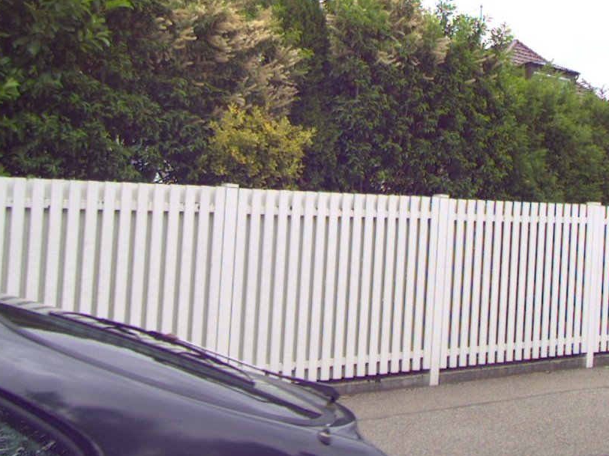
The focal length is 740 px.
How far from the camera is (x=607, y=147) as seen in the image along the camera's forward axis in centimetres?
919

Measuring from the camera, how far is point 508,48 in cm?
724

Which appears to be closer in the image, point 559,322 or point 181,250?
point 181,250

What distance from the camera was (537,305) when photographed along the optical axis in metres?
7.50

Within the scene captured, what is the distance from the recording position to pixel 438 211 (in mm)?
6772

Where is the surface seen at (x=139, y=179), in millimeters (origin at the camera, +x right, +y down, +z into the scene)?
(-1219, -345, 5402)

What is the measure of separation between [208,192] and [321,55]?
175 cm

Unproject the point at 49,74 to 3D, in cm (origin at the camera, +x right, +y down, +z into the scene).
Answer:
(-178, -103, 509)

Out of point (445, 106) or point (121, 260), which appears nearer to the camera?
point (121, 260)

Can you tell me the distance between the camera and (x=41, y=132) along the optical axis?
510cm

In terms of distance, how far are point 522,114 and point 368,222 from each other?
286cm

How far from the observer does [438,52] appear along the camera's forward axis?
6805mm

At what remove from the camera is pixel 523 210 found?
742 cm

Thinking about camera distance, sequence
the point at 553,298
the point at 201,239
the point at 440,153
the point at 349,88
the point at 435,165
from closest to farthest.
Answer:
the point at 201,239, the point at 349,88, the point at 440,153, the point at 553,298, the point at 435,165

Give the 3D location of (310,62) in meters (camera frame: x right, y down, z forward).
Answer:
(0.05, -1.38, 6.40)

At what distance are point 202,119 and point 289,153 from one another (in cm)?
86

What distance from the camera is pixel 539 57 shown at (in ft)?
28.3

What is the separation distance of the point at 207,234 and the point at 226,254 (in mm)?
229

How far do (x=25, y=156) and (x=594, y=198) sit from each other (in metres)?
6.53

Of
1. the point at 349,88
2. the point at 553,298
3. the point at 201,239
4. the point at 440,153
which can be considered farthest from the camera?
the point at 553,298

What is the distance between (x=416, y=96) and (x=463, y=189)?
99 centimetres

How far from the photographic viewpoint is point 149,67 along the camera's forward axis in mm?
5651

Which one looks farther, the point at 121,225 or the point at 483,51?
the point at 483,51
